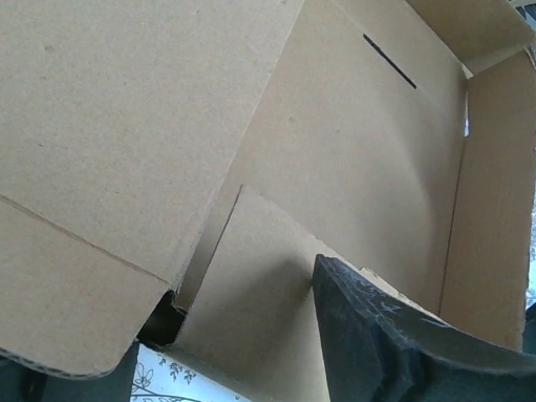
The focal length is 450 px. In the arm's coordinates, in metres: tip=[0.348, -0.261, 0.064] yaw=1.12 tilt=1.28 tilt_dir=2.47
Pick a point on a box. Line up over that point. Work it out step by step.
Box: at (335, 68)
Spot straight below the gripper: (236, 267)
Offset right in the picture: about 0.102 m
Offset up in the picture: about 0.147 m
Picture right, in the arm's axes = (cos(yaw), sin(yaw)) = (cos(1.12), sin(1.12)) = (0.436, 0.900)
Picture up, in the arm's axes = (-sin(yaw), cos(yaw)) = (-0.900, 0.436)
Move = offset right * picture right + offset up * picture up = 0.102 * (0.436, 0.900) + 0.147 * (-0.900, 0.436) = (-0.088, 0.156) m
Target = tip + move = (0.348, -0.261) + (-0.088, 0.156) = (0.260, -0.105) m
Length of the move = sqrt((-0.088)^2 + 0.156^2) = 0.179 m
Lined up before moving (within 0.02 m)? 0.179 >= 0.02, so no
